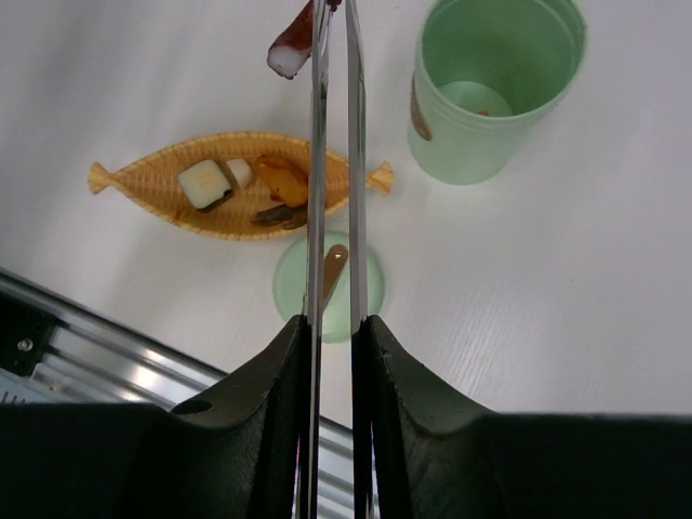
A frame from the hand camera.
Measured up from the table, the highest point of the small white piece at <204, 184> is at 3.8 centimetres.
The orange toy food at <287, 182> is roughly 3.6 centimetres across.
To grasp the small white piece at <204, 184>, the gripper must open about 4.1 centimetres.
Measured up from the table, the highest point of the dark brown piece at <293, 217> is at 3.8 centimetres.
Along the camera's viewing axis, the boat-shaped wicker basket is 42.2 centimetres out.
